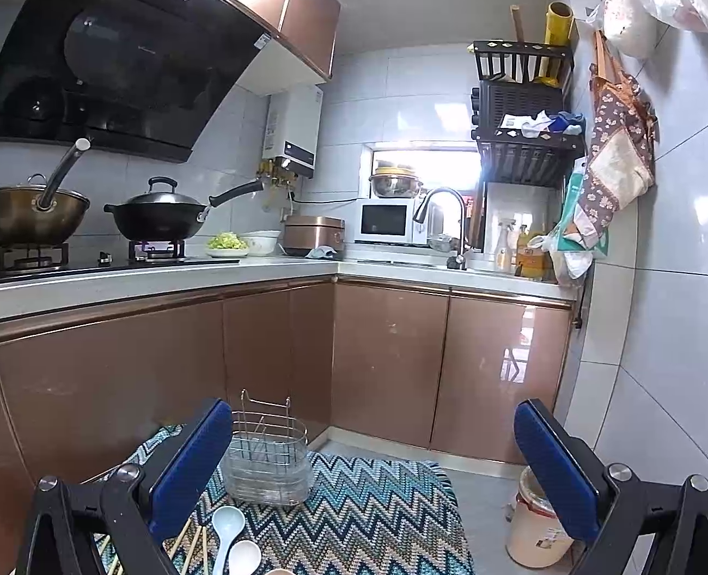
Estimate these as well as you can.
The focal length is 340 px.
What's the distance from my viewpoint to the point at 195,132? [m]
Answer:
The point at 195,132 sits about 1.071 m away.
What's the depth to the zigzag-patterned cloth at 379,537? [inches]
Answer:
Roughly 15.0 in from the viewpoint.
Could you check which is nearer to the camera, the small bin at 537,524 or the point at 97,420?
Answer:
The point at 97,420 is closest.
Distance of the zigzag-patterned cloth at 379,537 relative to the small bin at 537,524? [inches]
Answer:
The distance is about 22.4 in.
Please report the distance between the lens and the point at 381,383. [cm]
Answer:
That's 128.0 cm.
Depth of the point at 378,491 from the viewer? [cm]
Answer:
I'd say 49.4 cm.
